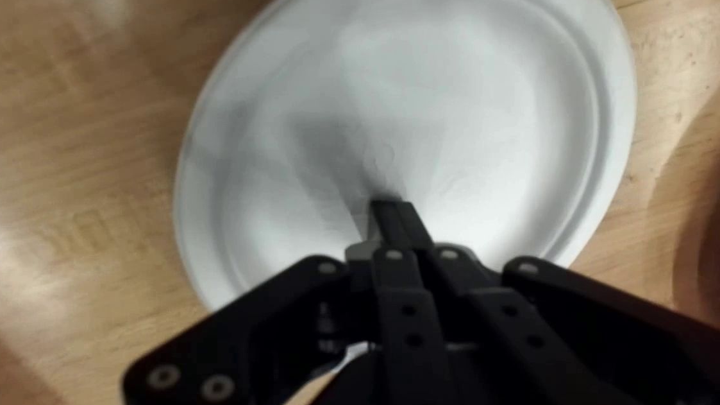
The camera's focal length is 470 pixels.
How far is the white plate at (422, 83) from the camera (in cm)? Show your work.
Actual size ≈ 15.3 cm
Opposite edges: (185, 142), (635, 88)
Size in pixels = √((635 - 185)² + (142 - 88)²) = 453 px
Distance from the camera = focal length × actual size / size in pixels = 470 × 15.3 / 453 = 15.9 cm
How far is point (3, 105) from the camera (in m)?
0.13
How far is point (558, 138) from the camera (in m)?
0.17
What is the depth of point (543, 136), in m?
0.17
